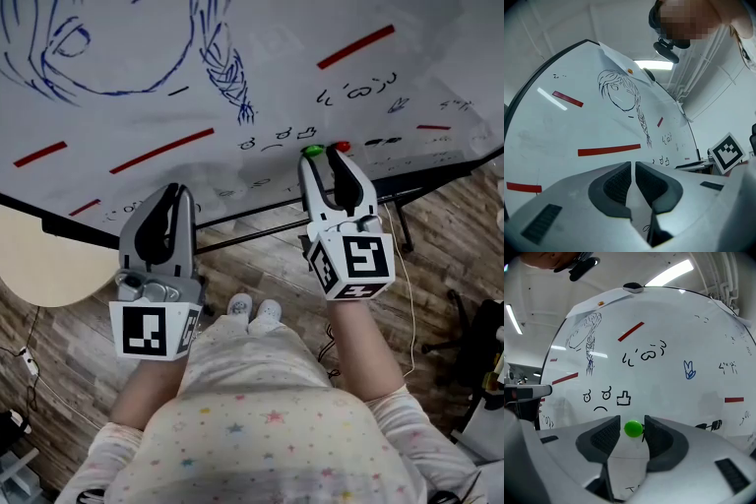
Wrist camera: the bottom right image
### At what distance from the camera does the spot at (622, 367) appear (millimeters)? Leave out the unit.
139

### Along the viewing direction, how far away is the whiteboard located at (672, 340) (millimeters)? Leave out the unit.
134

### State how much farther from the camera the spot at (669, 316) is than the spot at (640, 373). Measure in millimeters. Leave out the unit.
25

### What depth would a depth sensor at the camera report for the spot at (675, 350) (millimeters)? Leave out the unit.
129

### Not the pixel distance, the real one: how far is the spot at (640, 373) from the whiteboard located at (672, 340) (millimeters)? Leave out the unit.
102

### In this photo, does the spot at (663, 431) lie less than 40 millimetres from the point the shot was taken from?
no

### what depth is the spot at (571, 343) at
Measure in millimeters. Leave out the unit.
199

